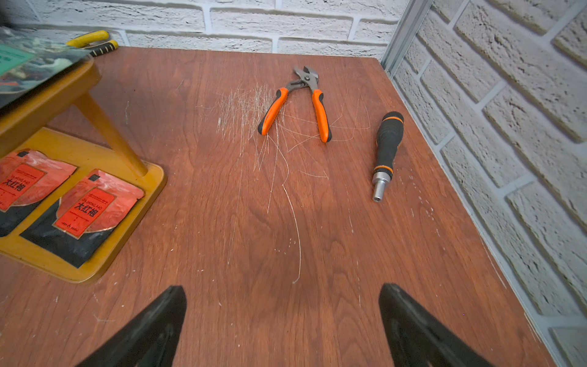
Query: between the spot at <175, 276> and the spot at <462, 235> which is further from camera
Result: the spot at <462, 235>
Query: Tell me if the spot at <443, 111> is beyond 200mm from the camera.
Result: yes
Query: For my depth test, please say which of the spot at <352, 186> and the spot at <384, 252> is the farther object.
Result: the spot at <352, 186>
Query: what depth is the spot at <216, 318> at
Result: about 199mm
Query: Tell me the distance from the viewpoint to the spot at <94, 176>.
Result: about 244mm
